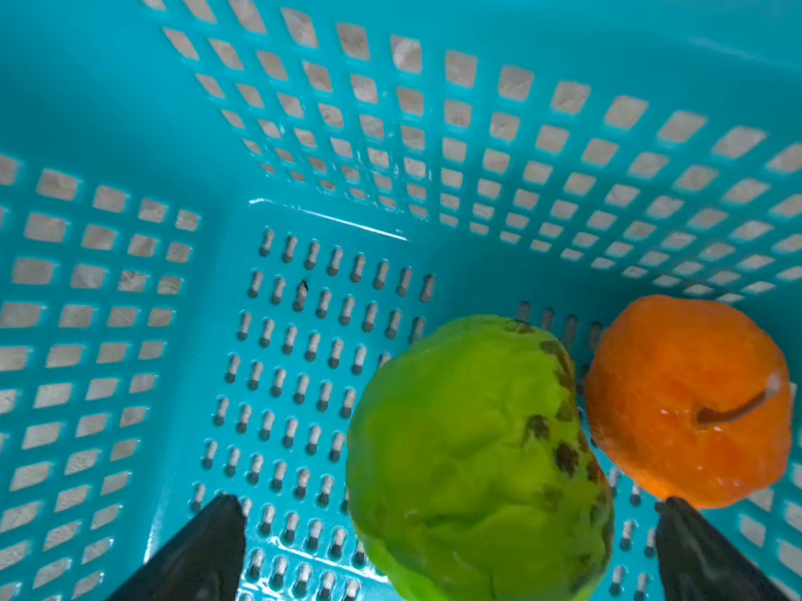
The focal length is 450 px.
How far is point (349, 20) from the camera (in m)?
0.079
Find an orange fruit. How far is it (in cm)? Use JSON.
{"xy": [689, 401], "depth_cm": 12.0}
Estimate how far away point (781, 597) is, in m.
0.065
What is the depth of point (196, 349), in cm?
16.5
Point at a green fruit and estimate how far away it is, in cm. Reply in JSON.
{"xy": [477, 474], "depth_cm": 9.5}
